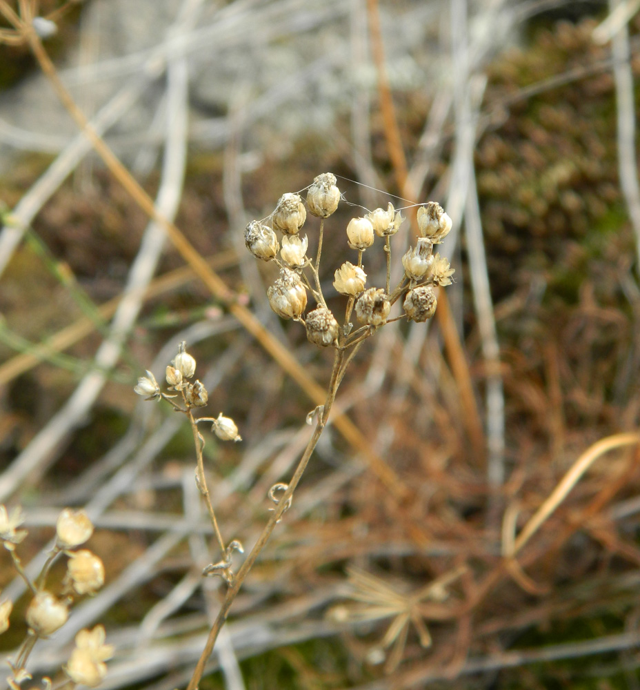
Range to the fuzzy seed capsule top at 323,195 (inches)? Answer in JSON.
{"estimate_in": 4.1}

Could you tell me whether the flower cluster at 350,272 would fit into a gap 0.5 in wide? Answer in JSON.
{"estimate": false}

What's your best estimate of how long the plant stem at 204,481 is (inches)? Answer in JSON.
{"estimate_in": 0.7}

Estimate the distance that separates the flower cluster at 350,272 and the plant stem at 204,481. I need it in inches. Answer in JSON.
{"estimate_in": 1.2}

